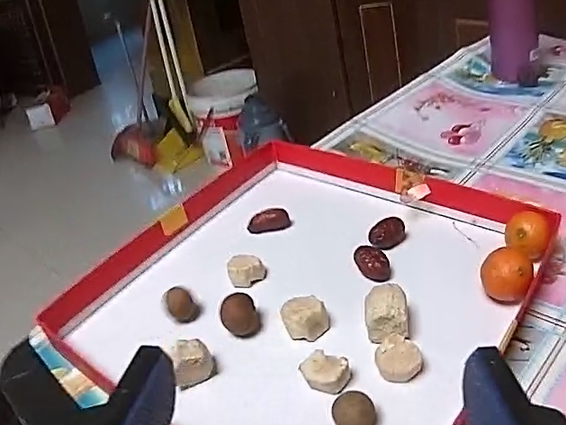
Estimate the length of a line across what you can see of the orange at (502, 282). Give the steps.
Actual size: about 3.4 cm
Edge pixels: (495, 301), (517, 248)
Size in the image = sqrt((517 - 495)^2 + (301 - 248)^2) = 57 px
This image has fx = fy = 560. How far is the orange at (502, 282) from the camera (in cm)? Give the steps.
Depth = focal length * actual size / size in the image = 560 * 3.4 / 57 = 33.4 cm
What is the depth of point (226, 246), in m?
0.410
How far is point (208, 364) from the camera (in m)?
0.299
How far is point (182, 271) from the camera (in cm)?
39.1
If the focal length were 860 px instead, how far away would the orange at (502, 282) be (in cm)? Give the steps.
Depth = focal length * actual size / size in the image = 860 * 3.4 / 57 = 51.3 cm
